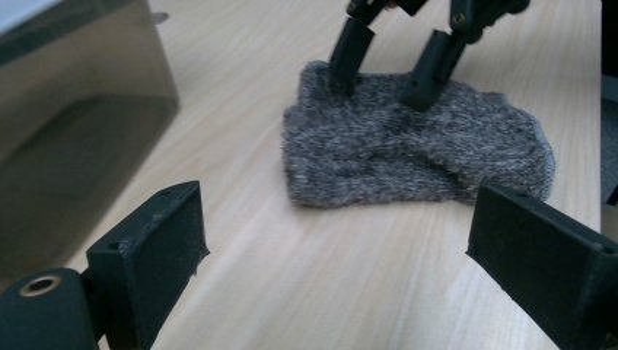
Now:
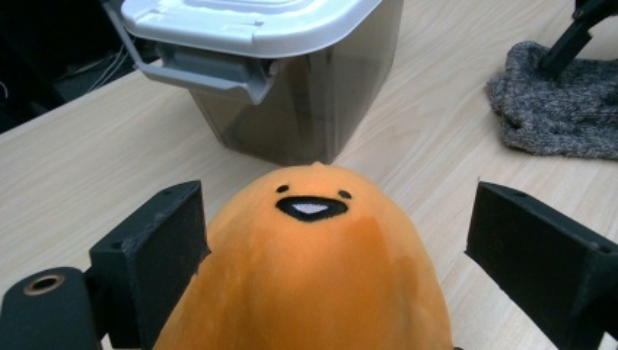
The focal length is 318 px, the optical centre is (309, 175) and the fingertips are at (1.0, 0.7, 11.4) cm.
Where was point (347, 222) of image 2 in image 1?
out of view
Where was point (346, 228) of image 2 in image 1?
out of view
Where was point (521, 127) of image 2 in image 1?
[294, 182]
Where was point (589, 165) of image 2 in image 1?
[387, 211]
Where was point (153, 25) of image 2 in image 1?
out of view
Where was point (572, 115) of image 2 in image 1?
[359, 152]
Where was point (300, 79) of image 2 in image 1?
out of view
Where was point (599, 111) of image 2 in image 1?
[384, 144]
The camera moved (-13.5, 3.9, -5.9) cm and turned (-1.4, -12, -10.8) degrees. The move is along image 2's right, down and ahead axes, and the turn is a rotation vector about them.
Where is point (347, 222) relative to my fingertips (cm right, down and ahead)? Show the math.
Same point in image 1: out of view, so can't triangulate
Depth by eye ~ 12.4 cm
Right of the camera = (x - centre x) * depth / focal length = (347 - 309) * 12.4 / 318 = 1.5 cm
Down from the camera = (y - centre y) * depth / focal length = (222 - 175) * 12.4 / 318 = 1.8 cm
From the fingertips = (right, down, depth) - fingertips = (1.5, 1.8, 12.4) - (1.0, 0.7, 11.4) = (0.5, 1.1, 1.0) cm
Would closing now pinch that exact spot? maybe
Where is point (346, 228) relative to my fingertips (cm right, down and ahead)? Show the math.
Same point in image 1: out of view, so can't triangulate
Depth by eye ~ 12.2 cm
Right of the camera = (x - centre x) * depth / focal length = (346 - 309) * 12.2 / 318 = 1.4 cm
Down from the camera = (y - centre y) * depth / focal length = (228 - 175) * 12.2 / 318 = 2.0 cm
From the fingertips = (right, down, depth) - fingertips = (1.4, 2.0, 12.2) - (1.0, 0.7, 11.4) = (0.4, 1.3, 0.8) cm
Would closing now pinch that exact spot? maybe
